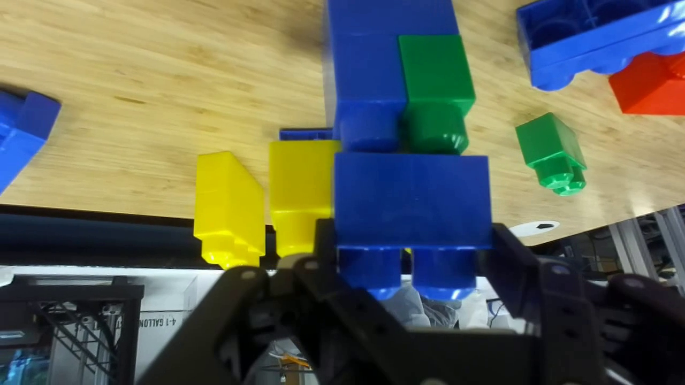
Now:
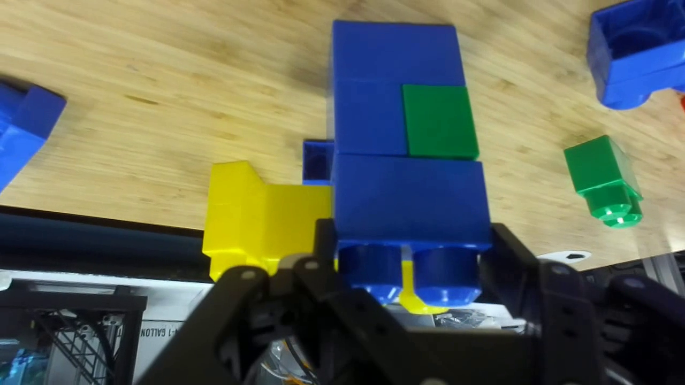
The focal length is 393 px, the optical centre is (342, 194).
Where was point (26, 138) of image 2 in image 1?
[27, 140]
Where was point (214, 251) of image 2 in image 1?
[204, 234]
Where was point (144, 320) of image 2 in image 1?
[142, 311]
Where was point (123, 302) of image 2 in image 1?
[121, 292]
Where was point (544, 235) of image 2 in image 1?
[512, 207]
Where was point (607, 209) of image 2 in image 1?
[552, 178]
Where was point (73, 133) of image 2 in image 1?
[68, 133]
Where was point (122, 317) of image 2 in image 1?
[121, 306]
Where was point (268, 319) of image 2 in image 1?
on the gripper
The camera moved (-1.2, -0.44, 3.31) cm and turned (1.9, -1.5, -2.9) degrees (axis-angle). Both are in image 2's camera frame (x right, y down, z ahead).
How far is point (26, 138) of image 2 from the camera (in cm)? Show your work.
In image 1: (27, 140)
Lens distortion: small
Without the rotation = (27, 140) rotated by (-1.9, 1.5, 2.9) degrees = (48, 139)
Disparity in x = 48 - 26 = 22 px
Pixels from centre = 48 - 342 = -294 px
Depth = (focal length * move right - pixels from centre * move ahead) / disparity = (393 * (-1.2) - (-294) * 3.31) / 22 = (-471.6 - (-973.14)) / 22 = 501.54 / 22 = 22.8 cm
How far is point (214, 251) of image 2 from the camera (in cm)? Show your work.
In image 1: (204, 234)
Lens distortion: small
Without the rotation = (204, 234) rotated by (-1.9, 1.5, 2.9) degrees = (213, 240)
Disparity in y = 240 - 251 = -11 px
Pixels from centre = 240 - 194 = 46 px
Depth = (focal length * move down - pixels from centre * move ahead) / disparity = (393 * (-0.44) - 46 * 3.31) / (-11) = (-172.92 - 152.26) / (-11) = -325.18 / (-11) = 29.6 cm
